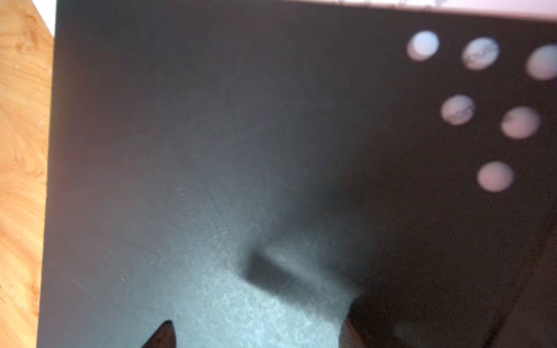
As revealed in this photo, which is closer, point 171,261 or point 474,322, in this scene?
point 474,322

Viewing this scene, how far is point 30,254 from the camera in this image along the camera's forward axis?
0.582 feet

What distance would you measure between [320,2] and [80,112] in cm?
14.1

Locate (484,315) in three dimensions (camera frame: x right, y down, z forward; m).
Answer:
(0.062, 0.040, 0.080)

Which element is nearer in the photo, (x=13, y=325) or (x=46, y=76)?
(x=46, y=76)

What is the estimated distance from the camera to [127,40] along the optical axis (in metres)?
0.126

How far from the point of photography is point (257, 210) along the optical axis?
10.6 centimetres

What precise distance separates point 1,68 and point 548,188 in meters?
0.304

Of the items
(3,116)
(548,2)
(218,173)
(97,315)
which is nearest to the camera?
(548,2)

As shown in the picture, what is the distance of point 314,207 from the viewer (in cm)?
9.7

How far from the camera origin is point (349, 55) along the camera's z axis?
0.091m

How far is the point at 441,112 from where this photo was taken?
8.2cm

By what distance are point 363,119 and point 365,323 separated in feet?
0.222

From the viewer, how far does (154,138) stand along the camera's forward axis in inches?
4.86

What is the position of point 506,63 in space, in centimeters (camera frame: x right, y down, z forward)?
(6.3, -2.8, 7.7)

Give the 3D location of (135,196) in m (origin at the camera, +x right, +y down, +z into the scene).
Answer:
(-0.078, 0.011, 0.131)

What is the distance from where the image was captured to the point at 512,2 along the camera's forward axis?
76 mm

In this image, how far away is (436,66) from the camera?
8.2 cm

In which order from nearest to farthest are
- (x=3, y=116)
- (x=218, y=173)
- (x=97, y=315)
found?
(x=218, y=173)
(x=97, y=315)
(x=3, y=116)

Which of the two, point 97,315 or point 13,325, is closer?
point 97,315

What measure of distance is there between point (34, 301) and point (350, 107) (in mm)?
258

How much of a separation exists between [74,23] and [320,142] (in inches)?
6.09
